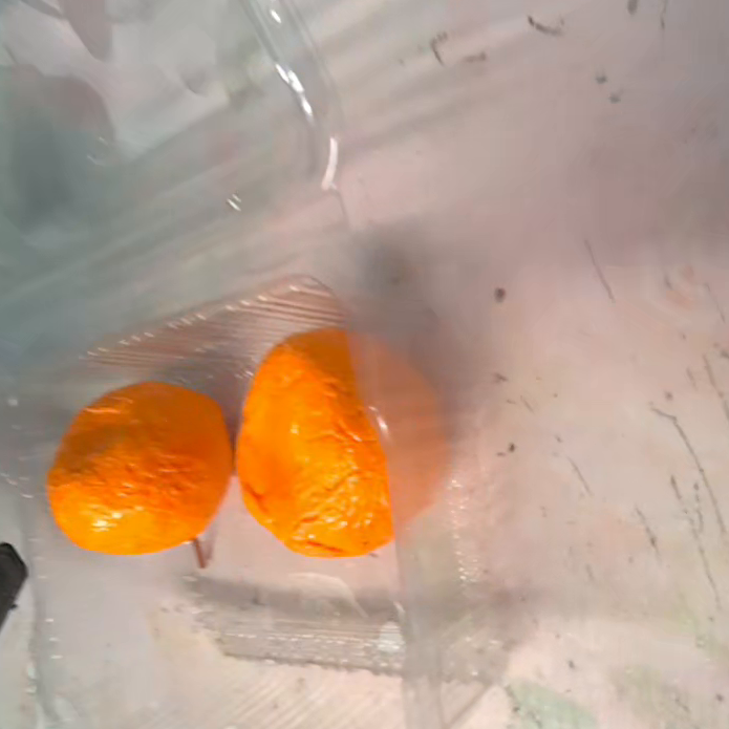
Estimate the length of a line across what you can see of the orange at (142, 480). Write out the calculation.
Real span ≈ 5.1 cm
Opposite edges: (118, 389), (161, 551)
Span in the image = √((161 - 118)² + (551 - 389)²) = 168 px
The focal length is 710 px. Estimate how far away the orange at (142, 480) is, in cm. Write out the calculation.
Distance = focal length · real span / span in the image = 710 · 5.1 / 168 = 21.6 cm
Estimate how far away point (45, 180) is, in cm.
31.2
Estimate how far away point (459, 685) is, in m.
0.214
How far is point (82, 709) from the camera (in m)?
0.351
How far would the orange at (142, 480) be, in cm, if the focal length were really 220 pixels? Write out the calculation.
Distance = focal length · real span / span in the image = 220 · 5.1 / 168 = 6.7 cm
